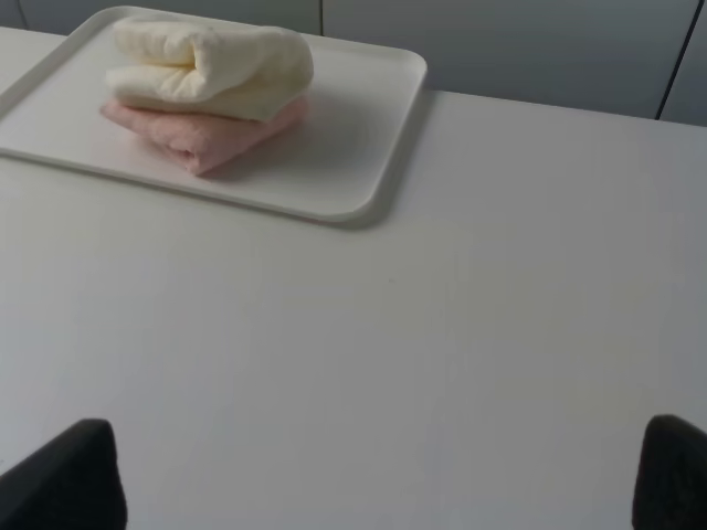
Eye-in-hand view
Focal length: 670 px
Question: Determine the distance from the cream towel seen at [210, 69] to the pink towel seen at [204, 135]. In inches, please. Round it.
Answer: 2 inches.

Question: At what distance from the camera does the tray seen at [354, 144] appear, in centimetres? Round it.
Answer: 60 centimetres.

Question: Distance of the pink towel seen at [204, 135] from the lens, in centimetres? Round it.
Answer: 53 centimetres.

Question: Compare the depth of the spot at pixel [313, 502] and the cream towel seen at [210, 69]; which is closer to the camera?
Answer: The spot at pixel [313, 502].

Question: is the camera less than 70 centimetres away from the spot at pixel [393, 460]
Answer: Yes.

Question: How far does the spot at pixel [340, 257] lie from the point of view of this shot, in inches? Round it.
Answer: 20 inches.

